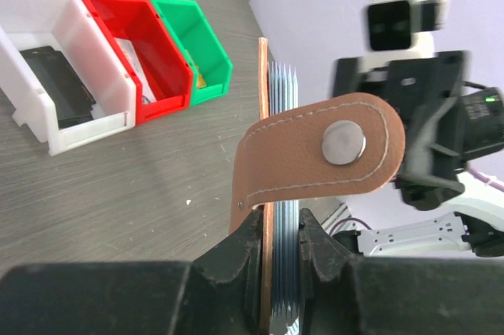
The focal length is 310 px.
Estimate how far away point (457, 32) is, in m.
0.72
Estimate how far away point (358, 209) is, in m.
0.96
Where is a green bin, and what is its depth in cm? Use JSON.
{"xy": [188, 25], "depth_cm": 60.5}
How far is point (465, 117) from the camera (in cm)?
27.9
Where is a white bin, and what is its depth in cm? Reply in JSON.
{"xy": [26, 24], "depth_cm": 39.0}
